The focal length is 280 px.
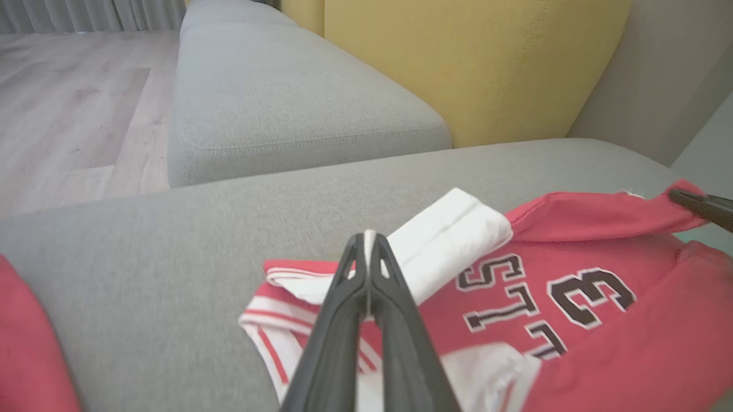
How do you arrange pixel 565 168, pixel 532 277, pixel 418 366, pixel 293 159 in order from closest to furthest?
pixel 418 366 < pixel 532 277 < pixel 565 168 < pixel 293 159

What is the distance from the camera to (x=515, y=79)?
1.761 feet

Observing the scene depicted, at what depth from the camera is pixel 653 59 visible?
0.55 meters

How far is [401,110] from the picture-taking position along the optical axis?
0.58 meters

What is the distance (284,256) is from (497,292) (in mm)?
166

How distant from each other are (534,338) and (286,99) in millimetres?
530

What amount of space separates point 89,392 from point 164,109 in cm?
150.6

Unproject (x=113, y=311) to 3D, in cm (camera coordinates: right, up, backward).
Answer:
(-16.5, -6.0, -17.6)

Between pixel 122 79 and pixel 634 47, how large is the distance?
220.9cm

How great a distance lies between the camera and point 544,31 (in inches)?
18.98

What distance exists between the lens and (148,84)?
4.873ft

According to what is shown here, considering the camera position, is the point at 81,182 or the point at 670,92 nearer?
the point at 670,92

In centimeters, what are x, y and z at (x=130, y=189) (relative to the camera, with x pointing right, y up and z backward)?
(-70.9, 8.6, -82.2)

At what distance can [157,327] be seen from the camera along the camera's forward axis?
0.17 metres

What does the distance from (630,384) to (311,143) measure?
0.47 meters

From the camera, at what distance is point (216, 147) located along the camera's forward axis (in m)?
0.43

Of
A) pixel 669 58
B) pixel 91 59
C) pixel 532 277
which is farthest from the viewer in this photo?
pixel 91 59

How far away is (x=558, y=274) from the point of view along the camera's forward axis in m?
0.23

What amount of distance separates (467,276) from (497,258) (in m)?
0.04

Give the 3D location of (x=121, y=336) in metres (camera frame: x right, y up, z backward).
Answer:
(-0.149, -0.072, -0.164)

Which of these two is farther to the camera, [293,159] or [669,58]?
[669,58]

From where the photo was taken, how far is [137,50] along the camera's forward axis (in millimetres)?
1997

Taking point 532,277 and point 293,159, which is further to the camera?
point 293,159
